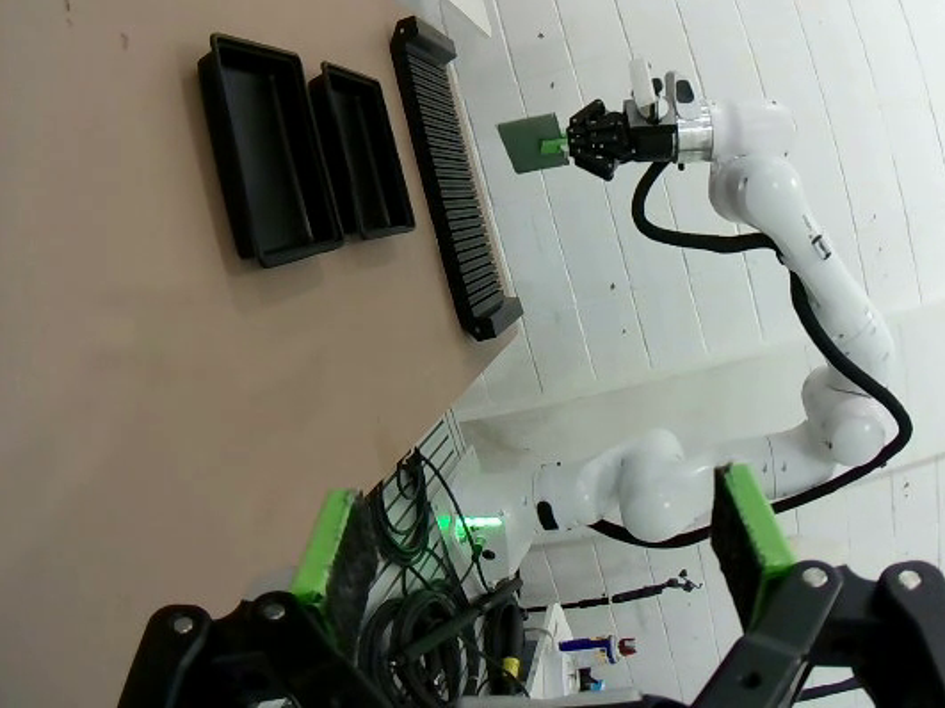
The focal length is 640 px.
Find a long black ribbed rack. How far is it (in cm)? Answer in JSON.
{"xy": [422, 50], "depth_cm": 90.5}
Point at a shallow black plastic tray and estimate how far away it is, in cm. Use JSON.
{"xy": [260, 120], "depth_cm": 51.1}
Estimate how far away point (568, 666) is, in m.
1.100
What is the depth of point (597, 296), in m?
2.085
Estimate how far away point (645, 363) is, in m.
2.084
